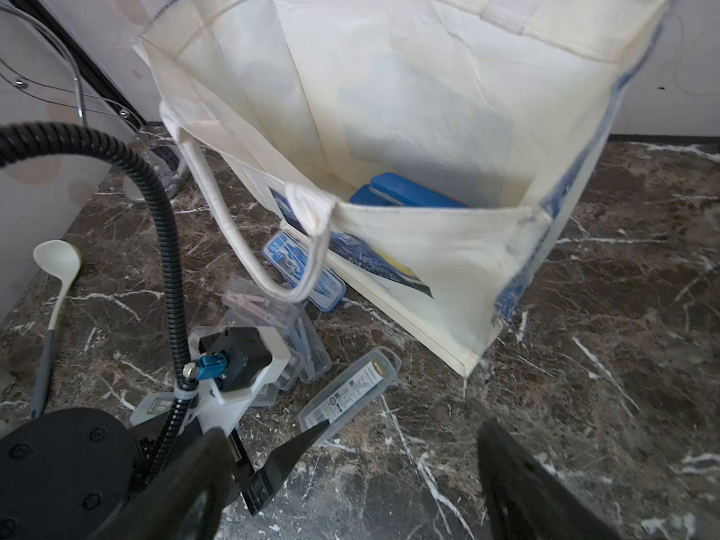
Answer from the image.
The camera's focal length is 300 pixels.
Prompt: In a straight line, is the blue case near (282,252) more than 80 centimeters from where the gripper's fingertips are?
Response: No

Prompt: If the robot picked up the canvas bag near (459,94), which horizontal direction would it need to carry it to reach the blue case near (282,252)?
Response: Left

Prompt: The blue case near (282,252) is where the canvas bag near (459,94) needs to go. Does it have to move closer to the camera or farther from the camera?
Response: Farther

